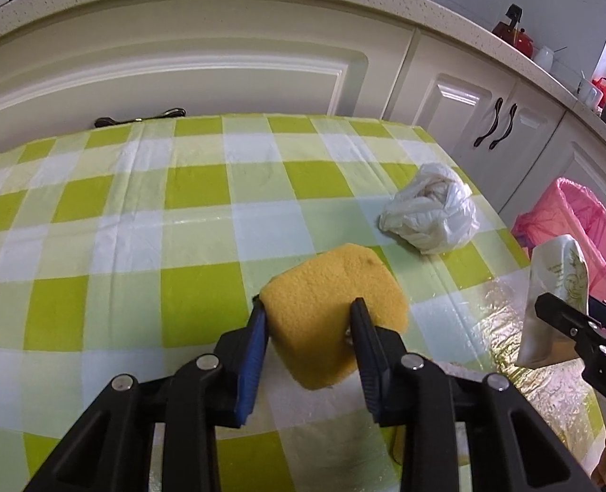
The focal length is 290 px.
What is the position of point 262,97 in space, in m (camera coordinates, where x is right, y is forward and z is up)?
(-0.055, 0.351, 0.197)

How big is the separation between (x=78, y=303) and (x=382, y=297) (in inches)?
7.58

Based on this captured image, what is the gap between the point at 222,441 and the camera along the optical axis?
0.128 metres

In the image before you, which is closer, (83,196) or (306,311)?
(306,311)

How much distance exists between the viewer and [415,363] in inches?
2.91

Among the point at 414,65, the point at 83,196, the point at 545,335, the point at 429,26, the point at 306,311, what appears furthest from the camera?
the point at 414,65

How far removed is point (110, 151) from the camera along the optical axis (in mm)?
254

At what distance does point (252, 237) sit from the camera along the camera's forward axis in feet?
0.718

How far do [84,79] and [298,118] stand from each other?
292 mm

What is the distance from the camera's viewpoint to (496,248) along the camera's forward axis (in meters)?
0.269

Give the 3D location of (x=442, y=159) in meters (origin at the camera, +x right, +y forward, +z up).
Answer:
(0.195, 0.364, 0.120)

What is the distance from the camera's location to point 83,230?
0.620ft

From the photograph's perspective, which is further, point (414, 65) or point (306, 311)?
point (414, 65)

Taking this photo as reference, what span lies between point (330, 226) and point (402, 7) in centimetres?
29.4

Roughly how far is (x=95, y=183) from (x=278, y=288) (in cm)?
22.5

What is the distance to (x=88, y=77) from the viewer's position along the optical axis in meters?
0.241

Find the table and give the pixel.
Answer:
[75, 227]

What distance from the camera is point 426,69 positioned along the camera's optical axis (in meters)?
0.368
